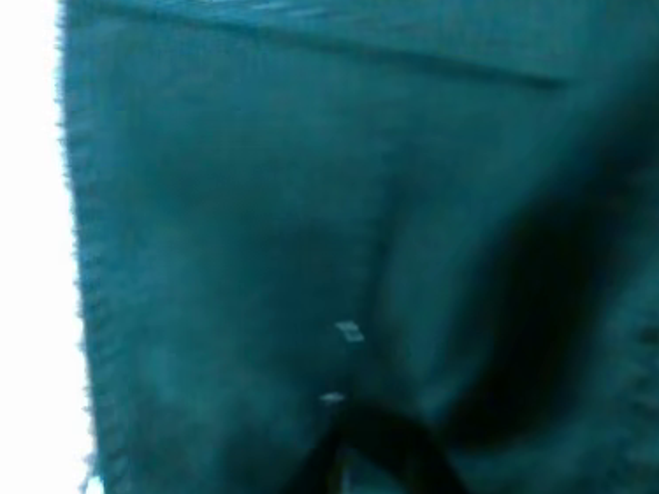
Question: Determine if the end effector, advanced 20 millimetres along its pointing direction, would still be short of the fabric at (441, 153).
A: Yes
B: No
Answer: A: Yes

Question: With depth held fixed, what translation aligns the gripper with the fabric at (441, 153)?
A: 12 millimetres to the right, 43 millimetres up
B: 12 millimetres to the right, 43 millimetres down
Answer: A: 12 millimetres to the right, 43 millimetres up

